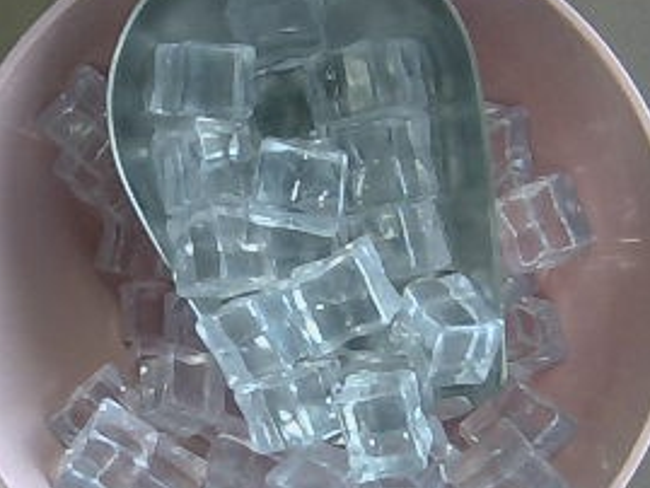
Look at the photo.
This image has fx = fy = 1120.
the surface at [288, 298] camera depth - 30 cm
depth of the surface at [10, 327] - 32 cm
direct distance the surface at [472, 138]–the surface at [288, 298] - 6 cm
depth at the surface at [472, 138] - 30 cm
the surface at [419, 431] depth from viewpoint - 30 cm
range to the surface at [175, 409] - 32 cm
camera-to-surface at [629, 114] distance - 31 cm
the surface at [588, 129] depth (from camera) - 33 cm
